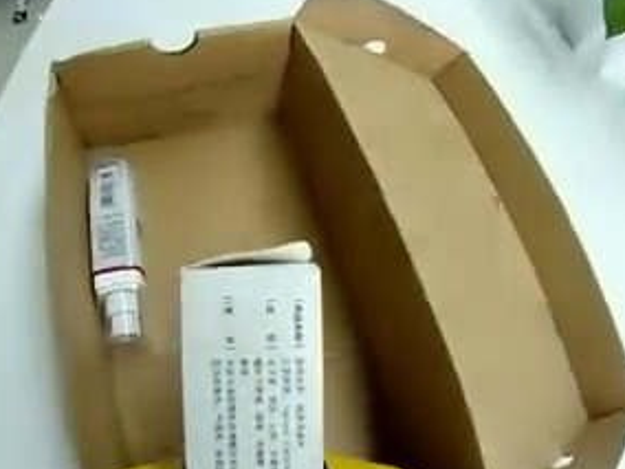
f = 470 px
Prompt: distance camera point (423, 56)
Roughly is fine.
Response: 34 cm, roughly.

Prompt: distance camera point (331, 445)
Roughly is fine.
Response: 24 cm, roughly.

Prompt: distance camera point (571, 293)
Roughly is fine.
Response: 28 cm, roughly.

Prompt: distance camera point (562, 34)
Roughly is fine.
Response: 51 cm, roughly.

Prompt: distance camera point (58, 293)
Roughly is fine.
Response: 18 cm, roughly.

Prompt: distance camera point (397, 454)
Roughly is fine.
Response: 23 cm, roughly.

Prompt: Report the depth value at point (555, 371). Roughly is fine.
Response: That's 24 cm.

